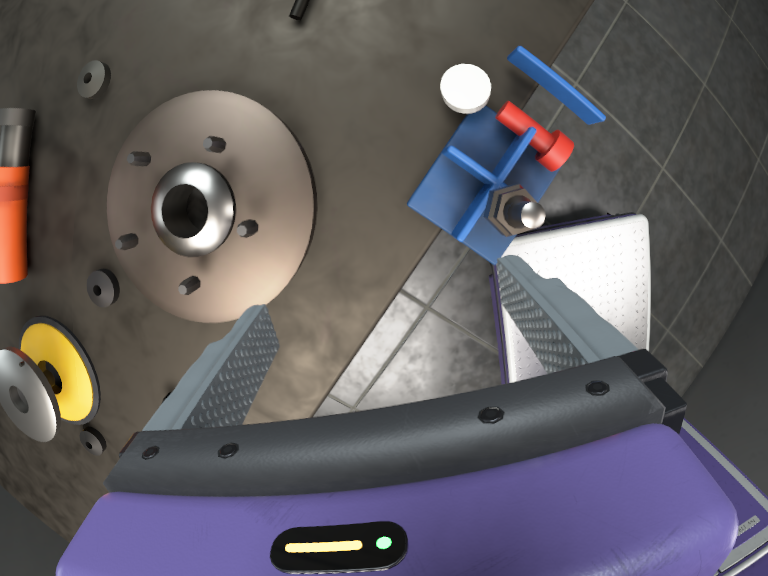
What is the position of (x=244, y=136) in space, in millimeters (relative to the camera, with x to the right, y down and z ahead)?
(-142, -154, 366)

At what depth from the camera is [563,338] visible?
4.15 inches

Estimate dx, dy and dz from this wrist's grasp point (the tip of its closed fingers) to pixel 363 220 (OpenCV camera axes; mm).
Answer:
(-22, -80, 238)

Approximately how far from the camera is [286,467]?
0.207 ft

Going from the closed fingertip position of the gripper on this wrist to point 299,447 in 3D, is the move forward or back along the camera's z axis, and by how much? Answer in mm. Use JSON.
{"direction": "back", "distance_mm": 118}

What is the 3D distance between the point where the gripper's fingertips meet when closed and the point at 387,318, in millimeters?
1095

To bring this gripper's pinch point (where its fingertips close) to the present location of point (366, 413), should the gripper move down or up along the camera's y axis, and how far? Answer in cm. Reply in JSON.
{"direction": "down", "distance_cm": 1.7}

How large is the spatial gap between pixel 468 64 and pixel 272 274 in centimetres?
30.2

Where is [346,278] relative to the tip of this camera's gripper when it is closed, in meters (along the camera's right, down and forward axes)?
(-0.041, -0.018, 0.254)

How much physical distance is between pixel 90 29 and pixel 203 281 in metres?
0.395

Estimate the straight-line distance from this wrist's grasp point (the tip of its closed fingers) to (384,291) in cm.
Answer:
25.9

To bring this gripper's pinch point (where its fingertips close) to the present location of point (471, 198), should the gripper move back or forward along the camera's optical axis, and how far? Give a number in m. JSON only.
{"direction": "forward", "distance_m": 0.223}

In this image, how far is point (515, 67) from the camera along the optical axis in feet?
1.243

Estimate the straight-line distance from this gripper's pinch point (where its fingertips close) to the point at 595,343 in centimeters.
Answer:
10.8

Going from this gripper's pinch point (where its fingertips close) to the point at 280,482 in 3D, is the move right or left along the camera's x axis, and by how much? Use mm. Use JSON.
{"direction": "left", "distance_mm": 17}

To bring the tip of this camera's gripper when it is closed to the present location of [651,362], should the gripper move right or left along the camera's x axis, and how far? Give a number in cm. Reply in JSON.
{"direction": "right", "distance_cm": 6.3}

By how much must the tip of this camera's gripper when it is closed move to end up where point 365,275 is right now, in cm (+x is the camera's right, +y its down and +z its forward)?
(-2.0, -2.1, 25.4)

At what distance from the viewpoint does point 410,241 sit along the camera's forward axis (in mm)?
430

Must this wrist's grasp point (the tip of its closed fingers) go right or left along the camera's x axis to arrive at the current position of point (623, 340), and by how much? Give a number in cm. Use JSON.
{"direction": "right", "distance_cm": 6.4}

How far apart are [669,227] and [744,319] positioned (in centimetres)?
64.2
